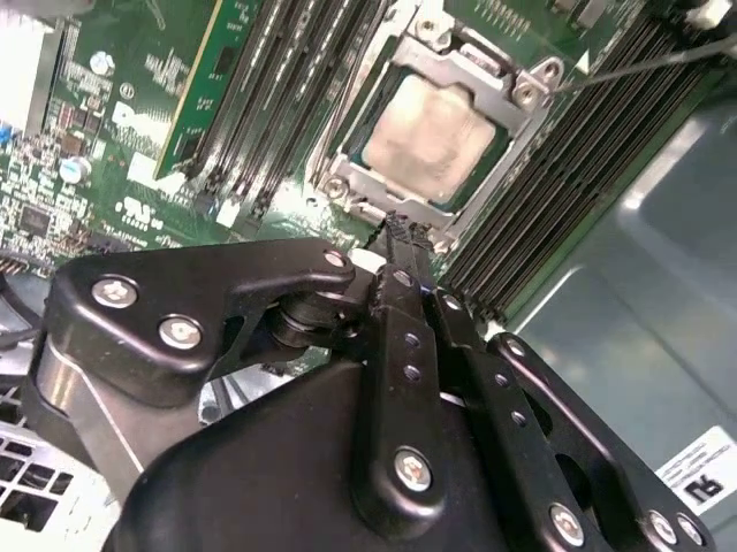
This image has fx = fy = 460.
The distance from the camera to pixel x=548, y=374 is 114 mm.
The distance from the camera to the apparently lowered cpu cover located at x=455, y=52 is 166 mm.
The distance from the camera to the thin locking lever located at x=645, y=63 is 174 mm.
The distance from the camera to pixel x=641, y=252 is 184 mm.
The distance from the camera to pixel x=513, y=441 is 78 mm.
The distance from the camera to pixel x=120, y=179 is 191 mm.
